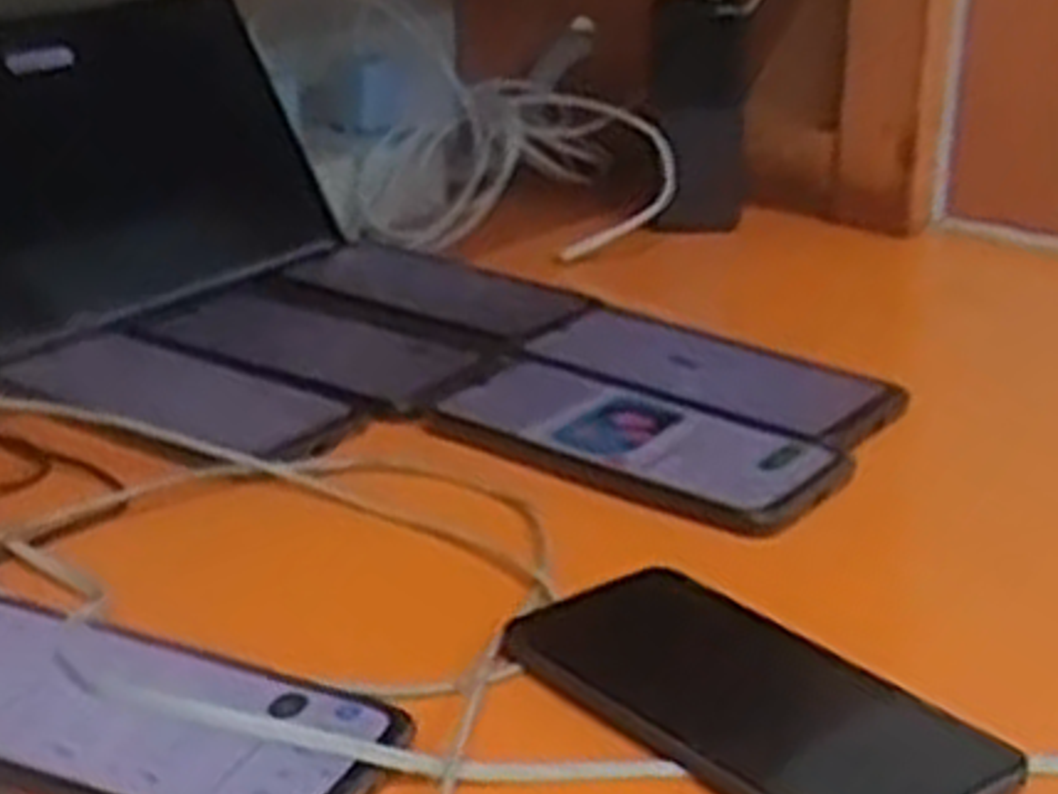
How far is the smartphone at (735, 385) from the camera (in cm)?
79.9
